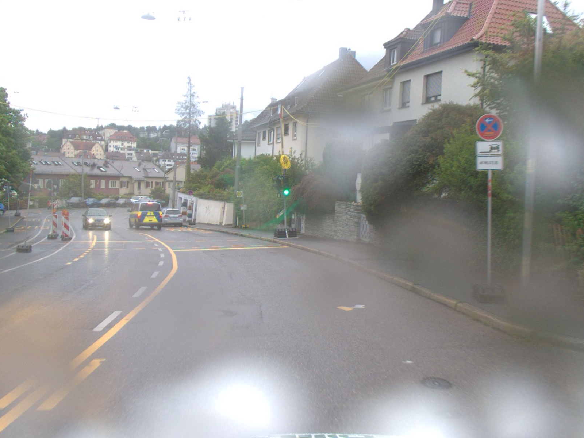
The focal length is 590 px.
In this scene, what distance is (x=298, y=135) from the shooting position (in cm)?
4913

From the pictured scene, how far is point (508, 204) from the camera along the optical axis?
1362cm

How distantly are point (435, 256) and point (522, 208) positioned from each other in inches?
180

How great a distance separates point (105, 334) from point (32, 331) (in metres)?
1.00

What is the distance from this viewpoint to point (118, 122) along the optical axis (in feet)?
86.8

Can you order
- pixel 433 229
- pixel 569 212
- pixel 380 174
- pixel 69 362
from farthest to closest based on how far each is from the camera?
pixel 380 174, pixel 433 229, pixel 569 212, pixel 69 362

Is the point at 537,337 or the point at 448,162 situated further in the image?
the point at 448,162

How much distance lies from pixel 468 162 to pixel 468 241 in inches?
77.4

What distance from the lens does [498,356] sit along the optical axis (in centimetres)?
627

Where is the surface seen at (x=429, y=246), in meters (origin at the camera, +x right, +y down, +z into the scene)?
(4.14, 0.80, 17.74)

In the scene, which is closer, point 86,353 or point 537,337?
point 86,353

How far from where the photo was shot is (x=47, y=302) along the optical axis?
33.2 feet

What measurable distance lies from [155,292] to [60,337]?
3.96 metres

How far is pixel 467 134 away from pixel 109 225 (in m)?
31.4

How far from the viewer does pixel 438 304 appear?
32.2 feet

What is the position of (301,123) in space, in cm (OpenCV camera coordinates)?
(79, -744, 4820)

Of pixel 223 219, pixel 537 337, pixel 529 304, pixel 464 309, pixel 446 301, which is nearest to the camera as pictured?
pixel 537 337

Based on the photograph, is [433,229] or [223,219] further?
[223,219]

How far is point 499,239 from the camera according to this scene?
13923mm

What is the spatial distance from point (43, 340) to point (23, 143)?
142 feet

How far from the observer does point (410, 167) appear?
59.5ft

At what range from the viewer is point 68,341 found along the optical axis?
7074 millimetres

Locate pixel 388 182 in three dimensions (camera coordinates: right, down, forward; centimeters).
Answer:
(323, -116, 1974)
